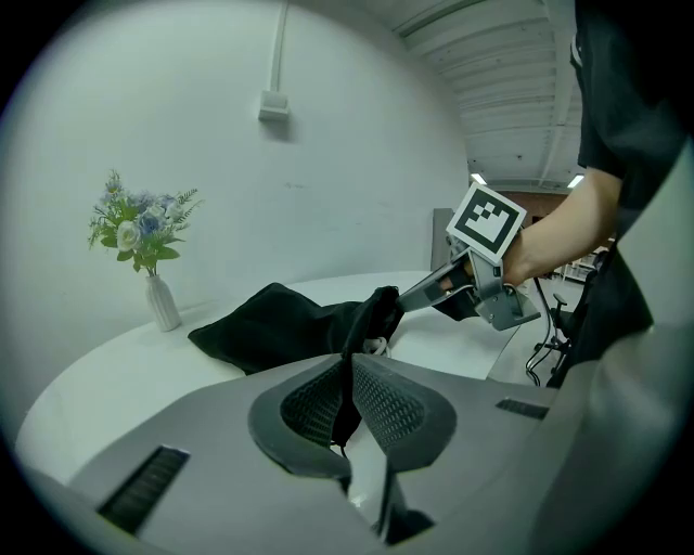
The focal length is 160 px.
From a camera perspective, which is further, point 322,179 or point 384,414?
point 322,179

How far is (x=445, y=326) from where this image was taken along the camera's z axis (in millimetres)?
272

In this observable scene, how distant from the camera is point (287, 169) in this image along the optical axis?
46.1cm

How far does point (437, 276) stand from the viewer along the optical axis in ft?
0.588

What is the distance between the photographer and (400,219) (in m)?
0.836

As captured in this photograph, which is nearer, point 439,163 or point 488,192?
point 488,192

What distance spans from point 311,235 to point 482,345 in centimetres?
55.6

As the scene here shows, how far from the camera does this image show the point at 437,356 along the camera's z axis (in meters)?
0.210

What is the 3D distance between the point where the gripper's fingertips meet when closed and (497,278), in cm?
15.5

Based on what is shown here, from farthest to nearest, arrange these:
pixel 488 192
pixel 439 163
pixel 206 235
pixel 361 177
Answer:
1. pixel 439 163
2. pixel 361 177
3. pixel 206 235
4. pixel 488 192

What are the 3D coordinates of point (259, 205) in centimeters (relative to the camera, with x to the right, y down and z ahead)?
(-26.6, -21.5, 43.9)

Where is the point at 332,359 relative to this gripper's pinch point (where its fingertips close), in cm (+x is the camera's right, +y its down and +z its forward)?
(-1.8, 0.0, -1.3)

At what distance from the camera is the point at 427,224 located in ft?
3.365

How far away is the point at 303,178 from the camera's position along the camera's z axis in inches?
19.57

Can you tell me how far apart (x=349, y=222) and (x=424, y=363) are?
57.0 cm

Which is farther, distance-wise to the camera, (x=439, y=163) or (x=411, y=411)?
(x=439, y=163)

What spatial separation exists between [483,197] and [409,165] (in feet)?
2.961

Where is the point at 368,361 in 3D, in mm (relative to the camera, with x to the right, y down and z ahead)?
(13, 53, 94)

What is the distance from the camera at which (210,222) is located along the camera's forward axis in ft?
1.204

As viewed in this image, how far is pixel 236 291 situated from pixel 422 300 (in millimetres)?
502

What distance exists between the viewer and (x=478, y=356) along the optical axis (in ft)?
0.634

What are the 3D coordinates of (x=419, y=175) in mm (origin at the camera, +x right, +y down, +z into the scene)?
(447, -634, 879)

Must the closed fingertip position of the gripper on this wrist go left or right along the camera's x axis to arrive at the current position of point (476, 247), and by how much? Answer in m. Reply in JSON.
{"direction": "right", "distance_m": 0.124}

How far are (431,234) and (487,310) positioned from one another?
3.514 ft

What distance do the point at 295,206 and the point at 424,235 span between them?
859 millimetres

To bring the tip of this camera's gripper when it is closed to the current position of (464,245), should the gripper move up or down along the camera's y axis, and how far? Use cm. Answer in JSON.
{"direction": "up", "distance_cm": 8.8}

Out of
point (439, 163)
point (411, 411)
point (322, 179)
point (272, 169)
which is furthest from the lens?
point (439, 163)
